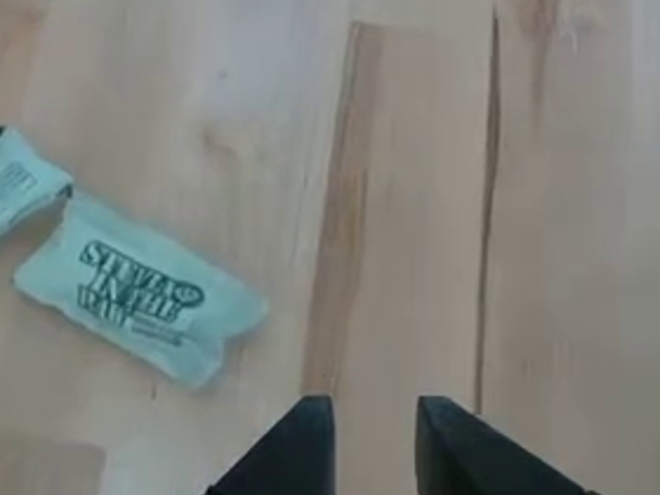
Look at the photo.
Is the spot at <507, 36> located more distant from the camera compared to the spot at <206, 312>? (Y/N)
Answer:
Y
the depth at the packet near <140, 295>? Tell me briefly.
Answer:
The packet near <140, 295> sits about 189 mm away.
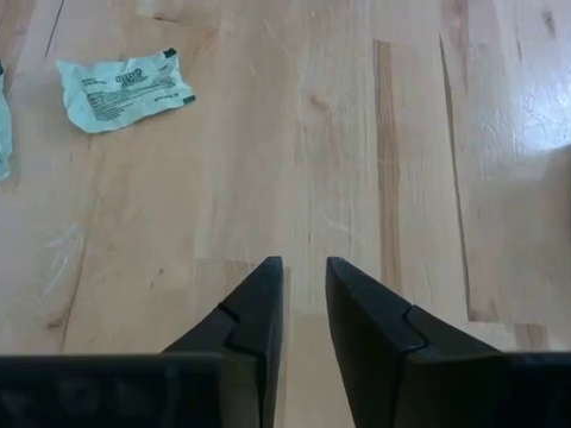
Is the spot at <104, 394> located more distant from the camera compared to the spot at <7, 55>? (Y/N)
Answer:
N
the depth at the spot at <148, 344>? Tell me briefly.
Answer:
The spot at <148, 344> sits about 152 mm away.
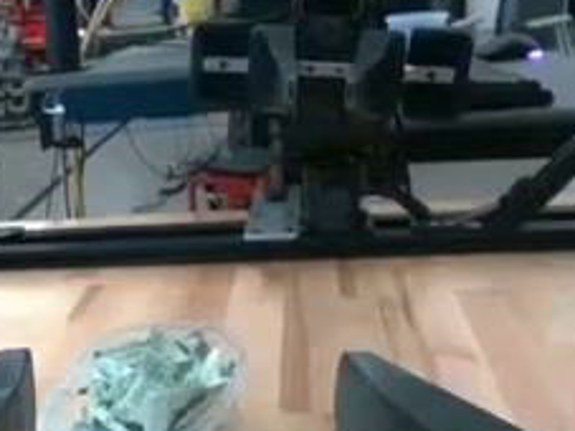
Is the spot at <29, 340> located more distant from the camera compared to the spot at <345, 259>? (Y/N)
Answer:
N
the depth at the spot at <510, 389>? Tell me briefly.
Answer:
The spot at <510, 389> sits about 419 mm away.
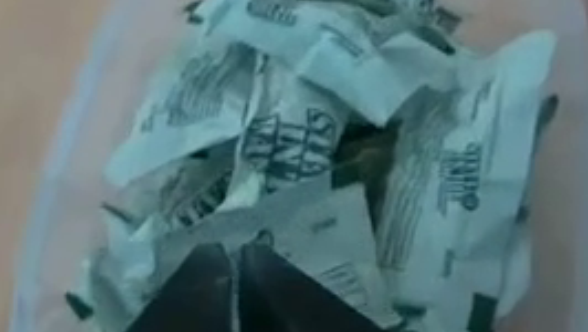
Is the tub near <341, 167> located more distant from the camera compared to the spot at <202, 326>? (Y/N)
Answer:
Y
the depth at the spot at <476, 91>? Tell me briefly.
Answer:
The spot at <476, 91> sits about 145 mm away.
